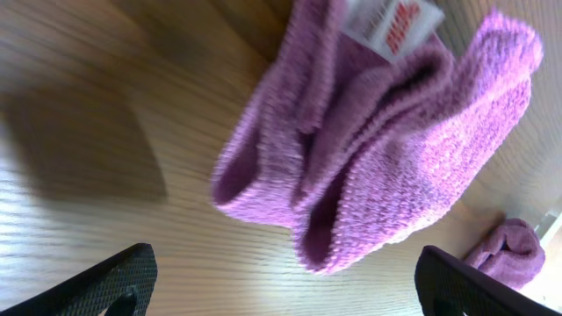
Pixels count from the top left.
> How far forward is the purple cloth at (367,136), measured from the fingertips along where the gripper points?
(A) 21 millimeters (B) 11 millimeters
A
> Along the gripper's forward direction, how far do the fingertips have left to the small white label?
(A) 38 millimeters (B) 53 millimeters
A
> To get the tool pointing straight at the purple cloth at (367,136), which way do I go and by how much?
(A) left 30 millimeters, down 36 millimeters (B) right 30 millimeters, down 36 millimeters (C) left 30 millimeters, up 36 millimeters (D) right 30 millimeters, up 36 millimeters
D
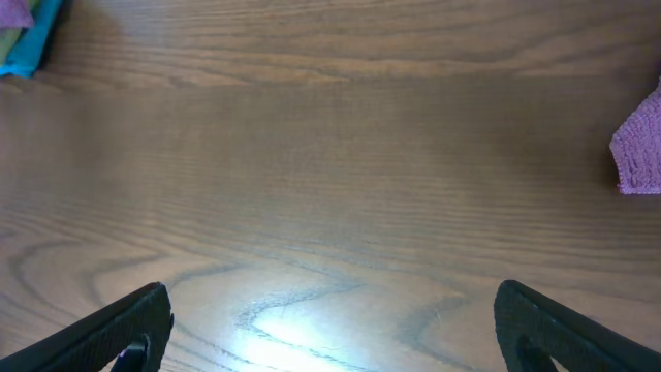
> How far forward is the purple cloth at (636,137), measured from the fingertips along where the gripper points?
(A) 282 millimeters (B) 515 millimeters (C) 154 millimeters (D) 84 millimeters
C
> To get the tool pointing straight at the purple cloth at (636,137), which way do I go and by how much?
(A) right 215 millimeters, up 5 millimeters (B) left 215 millimeters, up 5 millimeters
A
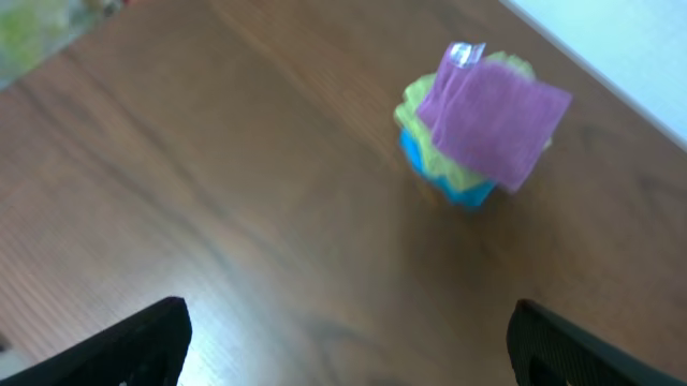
> How far forward is the purple cloth at (497,110), measured from the fingertips along where the gripper points?
(A) 156 millimeters (B) 79 millimeters (C) 607 millimeters (D) 308 millimeters
D
